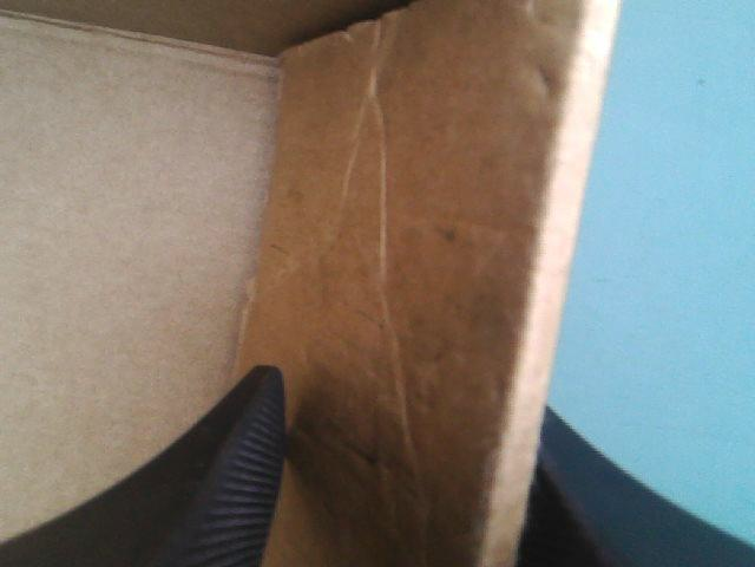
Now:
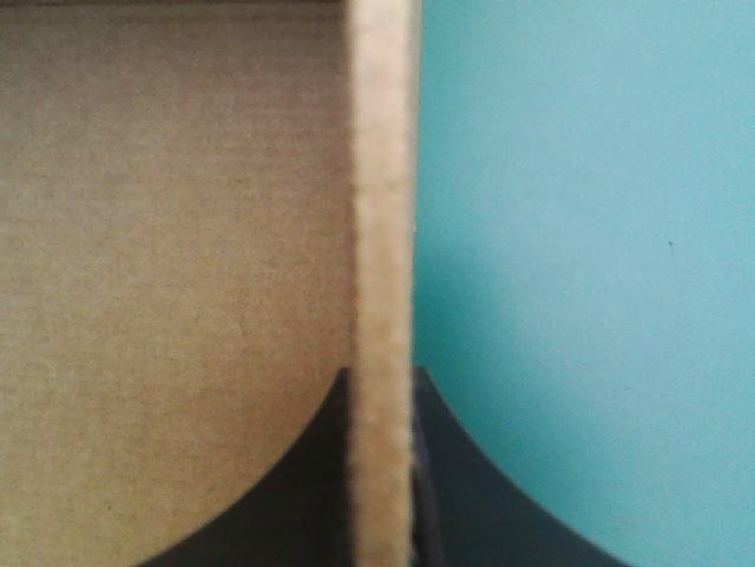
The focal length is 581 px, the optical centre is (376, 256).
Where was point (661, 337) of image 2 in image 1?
[638, 213]
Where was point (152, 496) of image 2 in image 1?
out of view
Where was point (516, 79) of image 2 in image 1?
out of view
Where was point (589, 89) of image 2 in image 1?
out of view
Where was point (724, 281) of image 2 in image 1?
[734, 144]
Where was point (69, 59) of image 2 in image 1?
out of view
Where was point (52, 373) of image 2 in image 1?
out of view
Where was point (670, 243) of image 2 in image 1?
[677, 79]
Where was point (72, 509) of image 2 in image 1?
out of view
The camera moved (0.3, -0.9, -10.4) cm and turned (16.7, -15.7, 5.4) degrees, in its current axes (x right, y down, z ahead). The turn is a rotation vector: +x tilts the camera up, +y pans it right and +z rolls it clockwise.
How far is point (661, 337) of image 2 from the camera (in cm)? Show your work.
Same point in image 1: (638, 213)
Lens distortion: small
With the camera's turn undone = (638, 213) rotated by (-16.7, 15.7, -5.4) degrees = (872, 355)
Parallax in x = 872 − 661 = 211 px
Pixels from centre = 872 − 376 = 496 px
Depth = (focal length × move right − pixels from centre × move ahead) ÷ parallax = (581 × 0.3 − 496 × (-10.4)) ÷ 211 = (174.3 − (-5158.4)) ÷ 211 = 5332.7 ÷ 211 = 25.3 cm
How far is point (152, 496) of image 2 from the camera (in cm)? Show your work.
Same point in image 1: out of view, so can't triangulate
Depth ≈ 16.6 cm
